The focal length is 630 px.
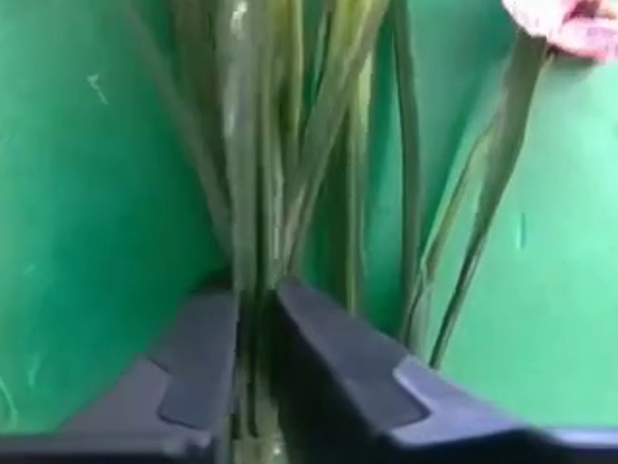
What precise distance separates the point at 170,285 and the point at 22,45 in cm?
4.4

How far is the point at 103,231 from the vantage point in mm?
96

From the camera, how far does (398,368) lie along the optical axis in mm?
74

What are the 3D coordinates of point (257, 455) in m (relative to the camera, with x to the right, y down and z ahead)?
(-0.009, 0.035, 0.102)

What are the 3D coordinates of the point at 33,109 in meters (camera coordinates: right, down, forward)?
(-0.042, -0.019, 0.090)

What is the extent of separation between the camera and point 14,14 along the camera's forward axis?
0.088 meters

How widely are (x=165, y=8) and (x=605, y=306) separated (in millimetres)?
100

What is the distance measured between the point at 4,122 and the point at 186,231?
0.033m

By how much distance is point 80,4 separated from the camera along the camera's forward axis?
0.298 ft

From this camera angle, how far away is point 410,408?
6.5cm

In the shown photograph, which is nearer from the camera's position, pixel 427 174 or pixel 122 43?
pixel 122 43

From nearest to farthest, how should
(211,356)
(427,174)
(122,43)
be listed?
(211,356)
(122,43)
(427,174)

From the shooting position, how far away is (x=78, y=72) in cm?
9.2

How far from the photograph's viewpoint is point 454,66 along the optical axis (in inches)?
4.51

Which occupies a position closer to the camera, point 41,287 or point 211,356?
point 211,356

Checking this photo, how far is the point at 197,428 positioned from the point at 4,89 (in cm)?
6.1

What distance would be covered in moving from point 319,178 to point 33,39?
0.050 m

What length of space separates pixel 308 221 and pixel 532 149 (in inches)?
1.80

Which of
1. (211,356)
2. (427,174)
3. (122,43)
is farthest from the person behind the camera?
(427,174)

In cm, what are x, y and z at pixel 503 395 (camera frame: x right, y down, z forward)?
(3.5, 3.0, 12.6)

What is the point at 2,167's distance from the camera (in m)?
0.090

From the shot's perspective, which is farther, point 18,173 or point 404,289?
point 404,289

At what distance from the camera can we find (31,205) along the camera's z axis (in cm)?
9.2
